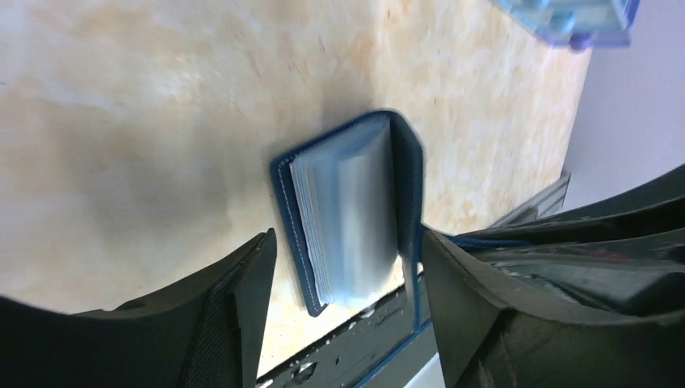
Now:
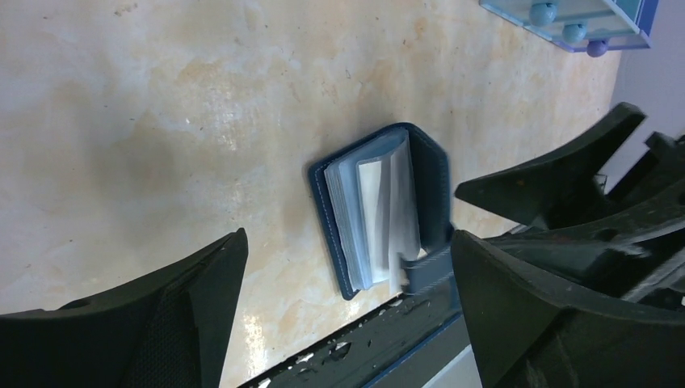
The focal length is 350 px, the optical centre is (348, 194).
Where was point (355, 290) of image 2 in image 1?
[322, 305]
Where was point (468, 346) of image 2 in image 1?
[434, 354]
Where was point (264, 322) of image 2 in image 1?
hidden
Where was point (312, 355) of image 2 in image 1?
[271, 381]
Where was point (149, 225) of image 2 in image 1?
[37, 239]
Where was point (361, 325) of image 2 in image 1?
[329, 342]
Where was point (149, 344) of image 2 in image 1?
on the gripper
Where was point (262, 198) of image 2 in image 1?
[208, 199]
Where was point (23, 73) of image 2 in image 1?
out of view
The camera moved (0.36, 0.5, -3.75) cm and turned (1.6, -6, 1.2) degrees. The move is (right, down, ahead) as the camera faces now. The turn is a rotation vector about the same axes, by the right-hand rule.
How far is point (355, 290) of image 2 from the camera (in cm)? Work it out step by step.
Same point in image 1: (322, 305)
Lens distortion: small
With the camera's turn undone = (322, 305) rotated by (-1.6, 6, -1.2) degrees = (361, 316)
Shift in y = 316 - 290 = 26 px
Pixels from centre = 316 - 194 = 122 px
Depth = (focal length * move down - pixels from centre * move ahead) / shift = (350 * 0.5 - 122 * (-3.75)) / 26 = (175 - (-457.5)) / 26 = 632.5 / 26 = 24.3 cm
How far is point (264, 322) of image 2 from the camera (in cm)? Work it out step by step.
Same point in image 1: hidden, so can't triangulate
Depth by eye ~ 21.0 cm
